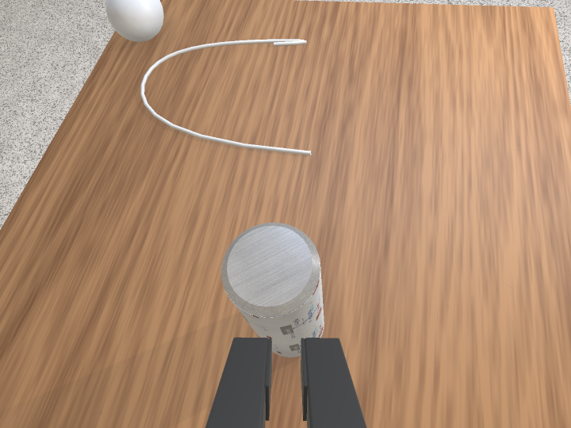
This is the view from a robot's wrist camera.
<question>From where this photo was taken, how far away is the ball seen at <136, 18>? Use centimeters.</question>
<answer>approx. 46.8 cm</answer>
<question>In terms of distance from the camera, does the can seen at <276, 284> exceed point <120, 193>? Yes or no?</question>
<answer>no</answer>
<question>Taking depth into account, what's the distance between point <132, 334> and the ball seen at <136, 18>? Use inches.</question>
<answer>approx. 14.1 in</answer>
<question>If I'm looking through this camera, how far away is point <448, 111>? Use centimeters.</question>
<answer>approx. 41.4 cm</answer>
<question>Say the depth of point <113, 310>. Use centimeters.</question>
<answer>approx. 34.7 cm</answer>
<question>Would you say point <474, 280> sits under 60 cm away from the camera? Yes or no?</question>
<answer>yes</answer>
